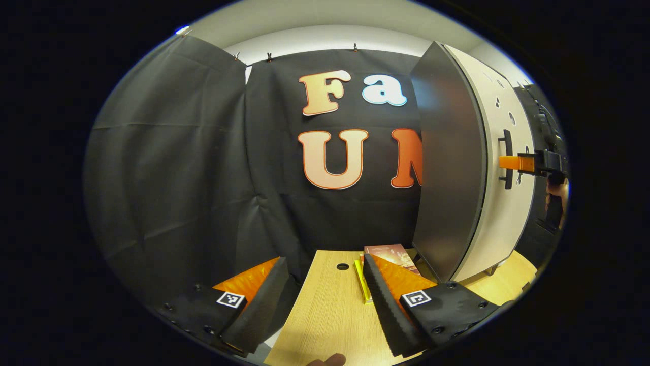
camera depth of the point at x=422, y=251	0.493 meters.
camera depth of the point at x=260, y=148	0.755 meters.
camera depth of the point at x=260, y=215	0.783 meters.
camera depth of the point at x=308, y=181	0.798 meters.
camera depth of the point at x=347, y=120	0.713 meters.
camera depth of the point at x=259, y=242	0.753 meters.
